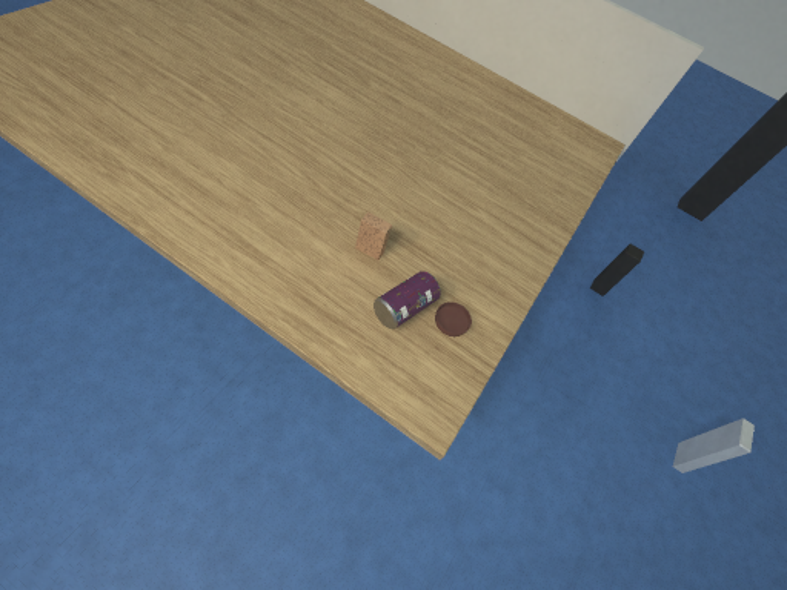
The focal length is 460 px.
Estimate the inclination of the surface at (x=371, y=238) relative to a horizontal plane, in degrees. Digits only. 90
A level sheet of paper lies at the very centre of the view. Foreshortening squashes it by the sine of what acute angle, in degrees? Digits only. 55
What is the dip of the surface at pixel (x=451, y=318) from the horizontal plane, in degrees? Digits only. 1
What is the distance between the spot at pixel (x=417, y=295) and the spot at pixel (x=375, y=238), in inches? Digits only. 6
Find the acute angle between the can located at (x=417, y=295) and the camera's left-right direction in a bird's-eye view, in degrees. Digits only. 41
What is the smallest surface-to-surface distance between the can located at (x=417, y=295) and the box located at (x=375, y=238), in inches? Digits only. 3
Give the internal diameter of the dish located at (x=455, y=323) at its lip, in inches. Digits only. 3
